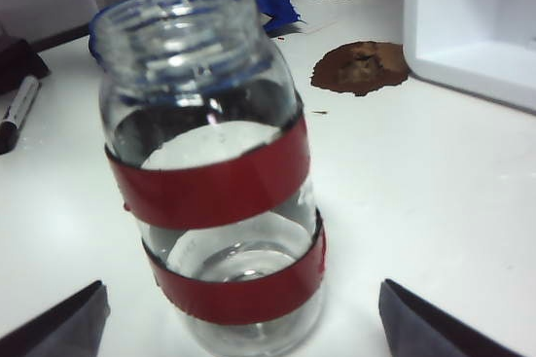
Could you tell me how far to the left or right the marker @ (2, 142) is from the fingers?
Left by 17.9 centimeters
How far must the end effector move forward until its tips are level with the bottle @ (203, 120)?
3.7 centimeters
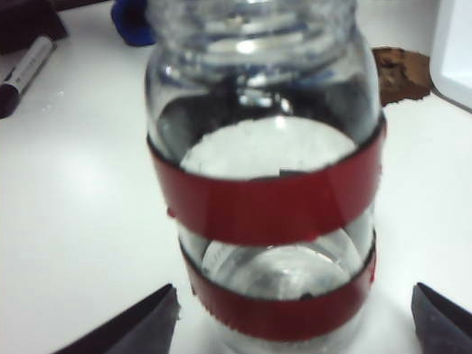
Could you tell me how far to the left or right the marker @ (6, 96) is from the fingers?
Left by 20.8 centimeters
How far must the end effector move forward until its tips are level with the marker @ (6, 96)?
23.5 centimeters
